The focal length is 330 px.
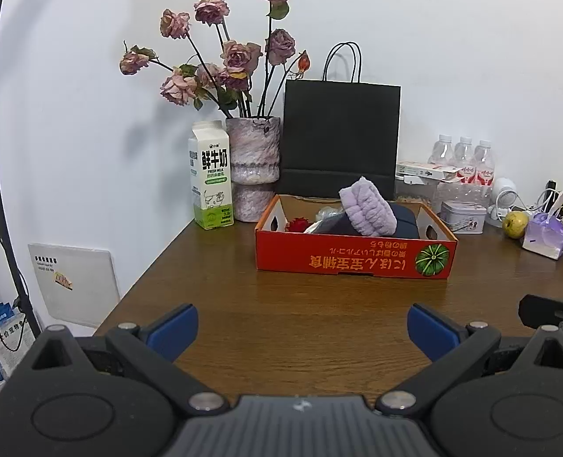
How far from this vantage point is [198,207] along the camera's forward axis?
71.7 cm

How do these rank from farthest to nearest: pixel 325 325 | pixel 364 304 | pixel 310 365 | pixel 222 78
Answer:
pixel 222 78, pixel 364 304, pixel 325 325, pixel 310 365

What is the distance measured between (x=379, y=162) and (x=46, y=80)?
3.435 ft

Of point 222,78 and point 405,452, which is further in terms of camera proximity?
point 222,78

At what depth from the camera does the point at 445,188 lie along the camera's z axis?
75.6 centimetres

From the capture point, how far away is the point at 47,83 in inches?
30.96

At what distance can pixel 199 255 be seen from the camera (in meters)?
0.59

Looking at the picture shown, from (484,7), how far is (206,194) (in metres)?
0.89

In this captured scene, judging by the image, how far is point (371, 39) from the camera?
0.69 m

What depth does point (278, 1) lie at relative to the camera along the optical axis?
1.537 feet

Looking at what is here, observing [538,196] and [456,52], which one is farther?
[538,196]

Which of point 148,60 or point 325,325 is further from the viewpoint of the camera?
point 148,60

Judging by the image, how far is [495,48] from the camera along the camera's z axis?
0.65 meters

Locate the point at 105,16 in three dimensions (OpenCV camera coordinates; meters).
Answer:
(-0.531, -0.616, 0.711)

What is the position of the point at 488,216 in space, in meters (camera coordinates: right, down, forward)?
(0.571, -0.033, 0.778)

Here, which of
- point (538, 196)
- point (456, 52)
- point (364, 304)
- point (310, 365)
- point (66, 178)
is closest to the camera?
point (310, 365)

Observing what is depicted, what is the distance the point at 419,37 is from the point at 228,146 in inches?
21.80

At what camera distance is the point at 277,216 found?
674 millimetres

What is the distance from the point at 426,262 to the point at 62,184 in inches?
41.71

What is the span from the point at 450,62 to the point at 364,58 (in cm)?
23.4

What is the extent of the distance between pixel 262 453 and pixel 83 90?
1056mm

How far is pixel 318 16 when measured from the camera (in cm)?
68.7

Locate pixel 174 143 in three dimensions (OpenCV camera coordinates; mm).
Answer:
(-289, -226, 831)
